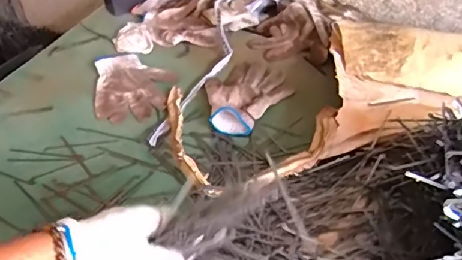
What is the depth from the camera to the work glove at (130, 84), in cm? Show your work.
Edge pixels: (97, 79), (176, 79)
Real size parallel to the image plane ≈ 13.8 cm
Apparent size = 176 - 97 = 79 px
Focal length ≈ 450 px
Distance = focal length × real size / apparent size = 450 × 13.8 / 79 = 78.6 cm
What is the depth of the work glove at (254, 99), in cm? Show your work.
Edge pixels: (215, 130), (278, 70)
Real size parallel to the image plane ≈ 14.5 cm
Apparent size = √((278 - 215)² + (130 - 70)²) = 87 px
Distance = focal length × real size / apparent size = 450 × 14.5 / 87 = 75.0 cm
